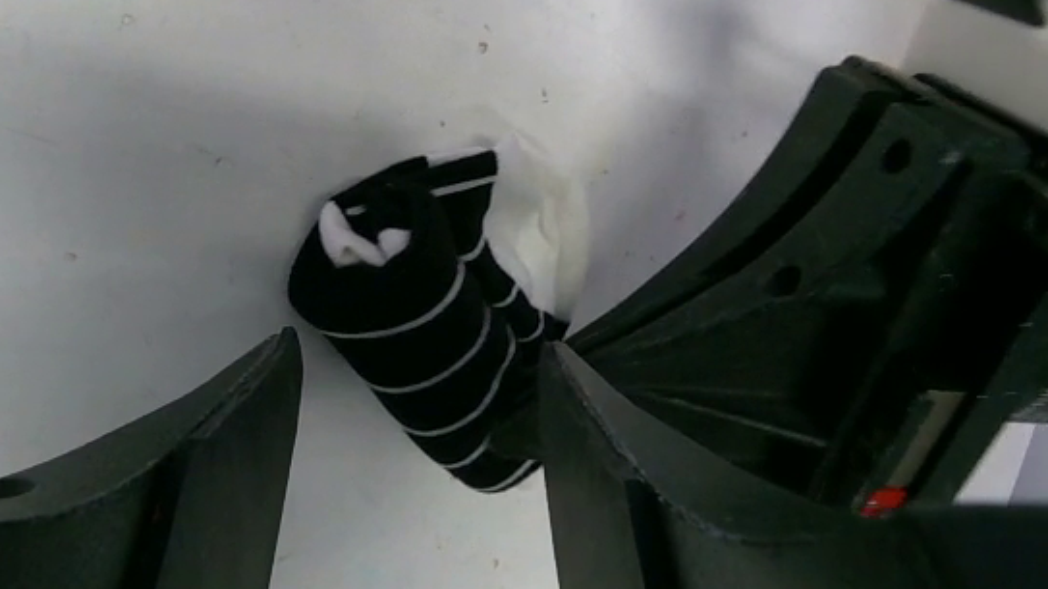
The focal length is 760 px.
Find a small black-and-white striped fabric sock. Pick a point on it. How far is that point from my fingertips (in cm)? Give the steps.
Where the fingertips would meet: at (418, 355), depth ≈ 14.9 cm
Small black-and-white striped fabric sock: at (398, 279), depth ≈ 16.8 cm
Ahead = object depth - fingertip depth = 16.8 - 14.9 = 1.9 cm
Right of the fingertips ≈ -0.5 cm
Down from the fingertips ≈ -1.5 cm
Straight-line distance = √(ahead² + right² + down²) = √(1.9² + (-0.5)² + (-1.5)²) = 2.5 cm
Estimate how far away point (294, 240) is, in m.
0.181
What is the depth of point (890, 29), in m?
0.311
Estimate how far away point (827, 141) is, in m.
0.167
